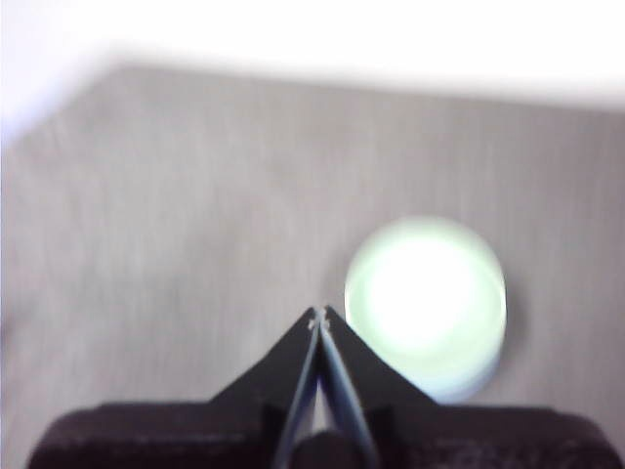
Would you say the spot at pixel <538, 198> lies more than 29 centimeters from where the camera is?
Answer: Yes.
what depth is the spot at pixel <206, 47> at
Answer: 89.8 centimeters, roughly.
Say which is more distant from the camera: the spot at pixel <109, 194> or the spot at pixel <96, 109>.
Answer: The farther one is the spot at pixel <96, 109>.
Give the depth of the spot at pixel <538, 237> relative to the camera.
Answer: Looks like 50.8 centimeters.
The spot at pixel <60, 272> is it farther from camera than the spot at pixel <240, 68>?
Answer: No.
